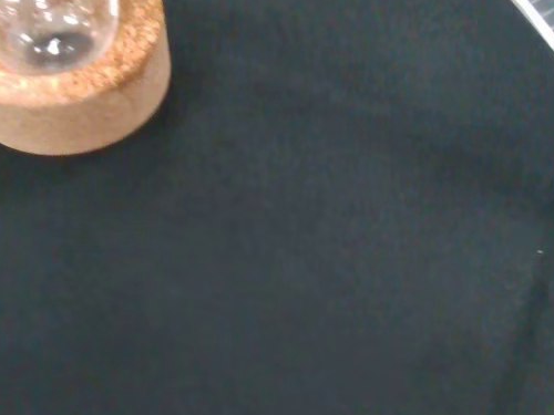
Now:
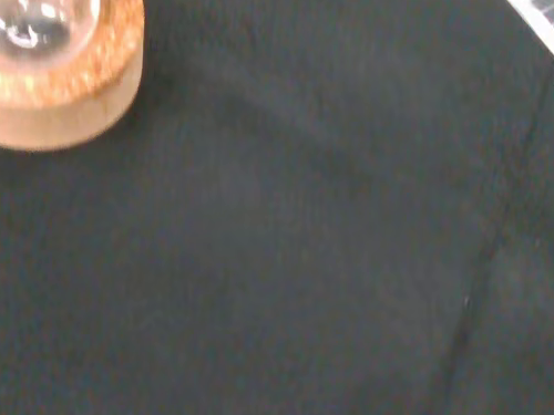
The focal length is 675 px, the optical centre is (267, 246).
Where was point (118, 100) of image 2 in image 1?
[145, 95]
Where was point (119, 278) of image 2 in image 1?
[160, 267]
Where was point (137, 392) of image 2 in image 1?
[187, 379]
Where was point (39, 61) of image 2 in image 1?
[63, 65]
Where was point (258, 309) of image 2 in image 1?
[308, 285]
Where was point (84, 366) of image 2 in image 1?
[131, 357]
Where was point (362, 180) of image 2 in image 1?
[407, 147]
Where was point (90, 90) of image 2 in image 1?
[113, 81]
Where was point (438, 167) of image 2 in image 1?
[489, 124]
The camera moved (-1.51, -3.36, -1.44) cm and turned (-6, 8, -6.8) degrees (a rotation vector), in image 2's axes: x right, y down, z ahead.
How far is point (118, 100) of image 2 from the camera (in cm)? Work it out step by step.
Match in image 1: (145, 95)
Lens distortion: small
Without the rotation = (145, 95) rotated by (6, -8, 6.8) degrees = (64, -8)
Shift in y = -8 - 100 = -108 px
Pixels from centre = -8 - 246 = -254 px
Depth = (focal length × move down - pixels from centre × move ahead) / shift = (675 × (-3.36) - (-254) × (-1.44)) / (-108) = (-2268 - 365.76) / (-108) = -2633.76 / (-108) = 24.4 cm
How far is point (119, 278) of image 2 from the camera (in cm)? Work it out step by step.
Match in image 1: (160, 267)
Lens distortion: small
Without the rotation = (160, 267) rotated by (6, -8, 6.8) degrees = (63, 177)
Shift in y = 177 - 278 = -101 px
Pixels from centre = 177 - 246 = -69 px
Depth = (focal length × move down - pixels from centre × move ahead) / shift = (675 × (-3.36) - (-69) × (-1.44)) / (-101) = (-2268 - 99.36) / (-101) = -2367.36 / (-101) = 23.4 cm
